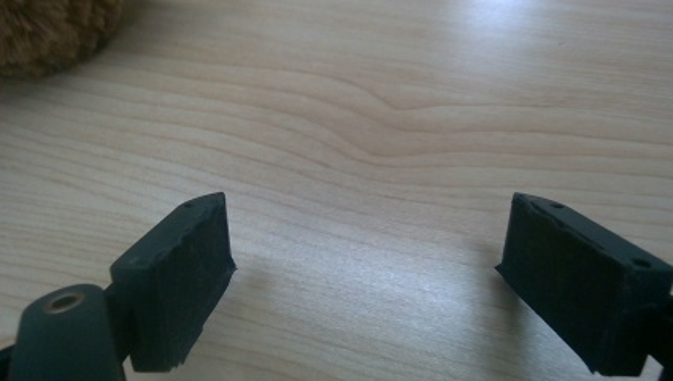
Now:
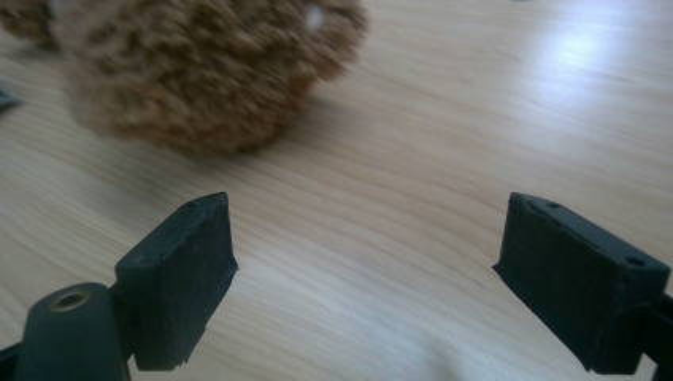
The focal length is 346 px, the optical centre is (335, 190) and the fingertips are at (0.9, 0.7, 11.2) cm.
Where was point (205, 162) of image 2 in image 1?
[9, 89]
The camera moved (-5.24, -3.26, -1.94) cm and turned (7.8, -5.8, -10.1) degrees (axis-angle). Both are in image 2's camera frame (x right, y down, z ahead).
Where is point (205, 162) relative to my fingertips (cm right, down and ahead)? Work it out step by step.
Same point in image 1: (9, 89)
Lens distortion: small
Without the rotation = (9, 89) rotated by (-7.8, 5.8, 10.1) degrees = (95, 98)
Parallax in x = 95 - 205 = -110 px
Pixels from centre = 95 - 335 = -240 px
Depth = (focal length * move right - pixels from centre * move ahead) / parallax = (346 * (-5.24) - (-240) * (-1.94)) / (-110) = (-1813.04 - 465.6) / (-110) = -2278.64 / (-110) = 20.7 cm
Right of the camera = (x - centre x) * depth / focal length = (205 - 335) * 20.7 / 346 = -7.8 cm
Down from the camera = (y - centre y) * depth / focal length = (162 - 190) * 20.7 / 346 = -1.7 cm
From the fingertips = (right, down, depth) - fingertips = (-7.8, -1.7, 20.7) - (0.9, 0.7, 11.2) = (-8.7, -2.4, 9.5) cm
Would closing now pinch that exact spot? no
